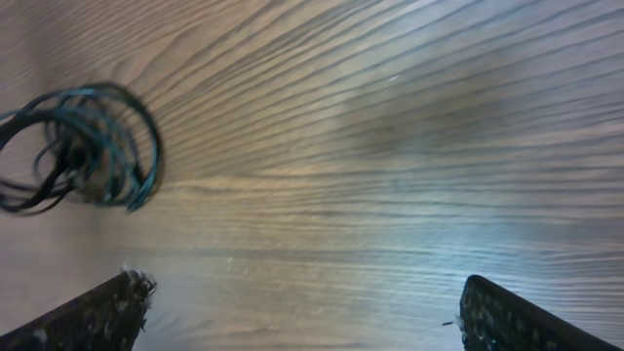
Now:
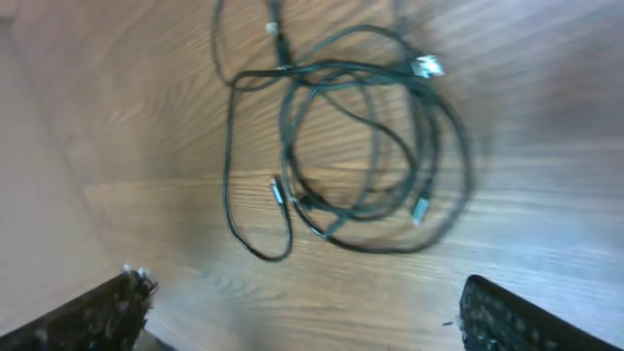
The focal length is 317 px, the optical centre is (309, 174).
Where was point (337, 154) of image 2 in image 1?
[260, 160]
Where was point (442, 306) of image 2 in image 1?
[376, 316]
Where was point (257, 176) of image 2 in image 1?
[171, 190]
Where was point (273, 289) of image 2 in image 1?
[196, 316]
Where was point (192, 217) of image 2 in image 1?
[95, 242]
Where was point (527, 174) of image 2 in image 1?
[450, 172]
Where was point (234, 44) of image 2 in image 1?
[137, 37]
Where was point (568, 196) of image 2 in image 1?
[487, 193]
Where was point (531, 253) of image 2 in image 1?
[457, 252]
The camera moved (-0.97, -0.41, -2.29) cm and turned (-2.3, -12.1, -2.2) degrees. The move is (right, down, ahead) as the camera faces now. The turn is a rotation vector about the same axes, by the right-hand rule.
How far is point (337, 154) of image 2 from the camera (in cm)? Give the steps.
In image 1: (260, 160)
Lens distortion: small
Without the rotation = (260, 160) rotated by (2.3, 12.1, 2.2) degrees = (328, 147)
Disparity in x = 328 − 337 = -9 px, too small to triangulate
Depth by eye ≈ 27.8 cm
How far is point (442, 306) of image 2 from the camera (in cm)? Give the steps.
In image 1: (376, 316)
Lens distortion: small
Without the rotation = (376, 316) rotated by (2.3, 12.1, 2.2) degrees = (443, 314)
Disparity in y = 314 − 306 = 8 px, too small to triangulate
Depth by eye ≈ 26.7 cm
